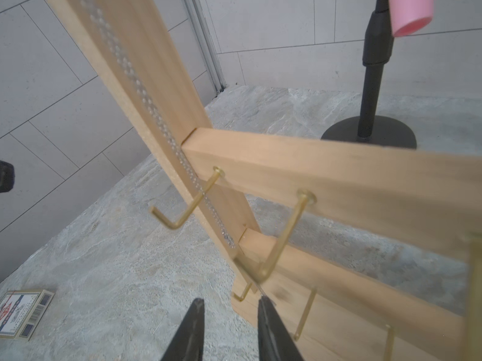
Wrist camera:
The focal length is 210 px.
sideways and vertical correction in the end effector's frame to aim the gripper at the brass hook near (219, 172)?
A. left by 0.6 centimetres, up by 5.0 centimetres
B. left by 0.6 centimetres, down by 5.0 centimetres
A
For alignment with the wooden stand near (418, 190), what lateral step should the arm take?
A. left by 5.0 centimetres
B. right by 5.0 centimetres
B
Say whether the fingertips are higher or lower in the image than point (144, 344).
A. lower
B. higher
B
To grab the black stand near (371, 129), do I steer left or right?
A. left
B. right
B
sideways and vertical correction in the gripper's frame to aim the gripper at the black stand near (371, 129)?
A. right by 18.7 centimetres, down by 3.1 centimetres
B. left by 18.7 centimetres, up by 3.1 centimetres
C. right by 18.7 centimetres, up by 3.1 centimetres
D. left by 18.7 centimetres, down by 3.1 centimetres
C
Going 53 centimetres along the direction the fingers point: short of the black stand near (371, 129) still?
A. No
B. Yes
A
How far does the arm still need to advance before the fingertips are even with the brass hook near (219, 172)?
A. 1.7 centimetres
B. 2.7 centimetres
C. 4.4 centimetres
B
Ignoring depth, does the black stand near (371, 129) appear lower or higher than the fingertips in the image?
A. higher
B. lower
A
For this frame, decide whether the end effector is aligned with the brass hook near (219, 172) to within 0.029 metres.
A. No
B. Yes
A
